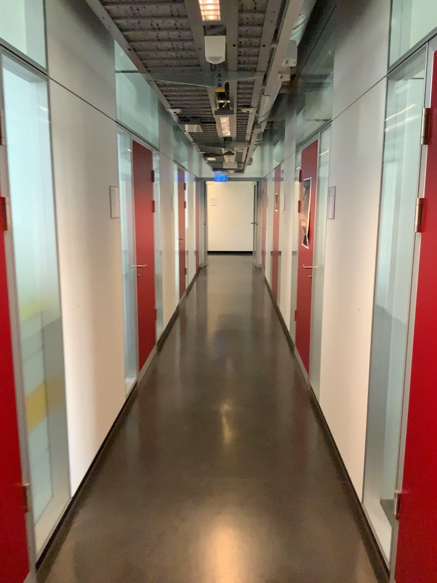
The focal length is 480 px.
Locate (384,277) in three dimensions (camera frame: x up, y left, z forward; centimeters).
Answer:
(3, -81, 234)

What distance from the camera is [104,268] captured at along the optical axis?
3.21m

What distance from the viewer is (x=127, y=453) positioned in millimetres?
3115

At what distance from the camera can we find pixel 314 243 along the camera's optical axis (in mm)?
3848

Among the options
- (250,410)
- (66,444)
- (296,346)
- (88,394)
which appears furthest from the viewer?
(296,346)

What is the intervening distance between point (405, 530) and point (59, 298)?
5.91ft

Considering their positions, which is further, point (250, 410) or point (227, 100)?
point (250, 410)

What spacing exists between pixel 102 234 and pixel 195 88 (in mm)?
1084

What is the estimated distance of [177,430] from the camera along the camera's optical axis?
11.3 ft

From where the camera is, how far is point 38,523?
6.88ft

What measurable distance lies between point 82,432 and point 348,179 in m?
2.08

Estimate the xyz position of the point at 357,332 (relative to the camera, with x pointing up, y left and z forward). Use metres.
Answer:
(-0.24, -0.72, 2.48)

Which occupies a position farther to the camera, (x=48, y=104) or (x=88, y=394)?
(x=88, y=394)

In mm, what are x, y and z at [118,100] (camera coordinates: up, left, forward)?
(1289, 692, 3383)

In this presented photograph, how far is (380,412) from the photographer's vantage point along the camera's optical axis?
2.39 m

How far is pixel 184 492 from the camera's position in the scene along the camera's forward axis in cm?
272

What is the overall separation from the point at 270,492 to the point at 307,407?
3.81ft

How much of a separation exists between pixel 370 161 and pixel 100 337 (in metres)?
1.94

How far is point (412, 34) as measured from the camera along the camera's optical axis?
2.13 m

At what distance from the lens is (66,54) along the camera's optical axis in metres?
2.40

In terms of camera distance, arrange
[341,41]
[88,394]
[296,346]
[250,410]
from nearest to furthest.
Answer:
[88,394], [341,41], [250,410], [296,346]

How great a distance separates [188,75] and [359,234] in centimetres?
127

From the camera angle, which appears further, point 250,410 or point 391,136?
point 250,410
